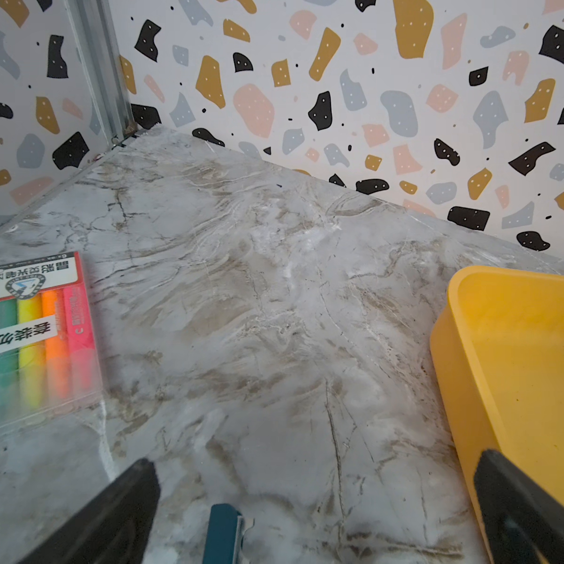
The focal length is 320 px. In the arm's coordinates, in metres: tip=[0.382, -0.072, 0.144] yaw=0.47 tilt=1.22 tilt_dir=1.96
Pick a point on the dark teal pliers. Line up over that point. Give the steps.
Dark teal pliers: at (223, 531)
Spot straight below the gripper: (267, 539)
Offset right in the picture ≈ -0.026 m
Offset up in the picture ≈ 0.000 m
Picture right, in the arm's axes = (cos(yaw), sin(yaw)) = (cos(0.47), sin(0.47)) = (0.892, 0.453)
Picture up, in the arm's axes = (-sin(yaw), cos(yaw)) = (-0.453, 0.892)
Move = offset right * picture right + offset up * picture up = -0.026 * (0.892, 0.453) + 0.000 * (-0.453, 0.892) = (-0.023, -0.012) m
Target = tip + move = (0.382, -0.072) + (-0.023, -0.012) = (0.359, -0.084) m
Distance to move = sqrt((-0.023)^2 + (-0.012)^2) = 0.026 m
Lined up to begin with (within 0.02 m)? 0.026 >= 0.02, so no
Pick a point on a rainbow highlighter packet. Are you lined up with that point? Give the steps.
Rainbow highlighter packet: at (11, 331)
Spot straight below the gripper: (267, 539)
Offset right in the picture ≈ -0.189 m
Offset up in the picture ≈ 0.105 m
Picture right, in the arm's axes = (cos(yaw), sin(yaw)) = (cos(0.47), sin(0.47)) = (0.892, 0.453)
Picture up, in the arm's axes = (-sin(yaw), cos(yaw)) = (-0.453, 0.892)
Move = offset right * picture right + offset up * picture up = -0.189 * (0.892, 0.453) + 0.105 * (-0.453, 0.892) = (-0.216, 0.008) m
Target = tip + move = (0.382, -0.072) + (-0.216, 0.008) = (0.166, -0.064) m
Distance to move = sqrt((-0.216)^2 + 0.008^2) = 0.216 m
Lined up (within 0.02 m)? 0.216 >= 0.02, so no
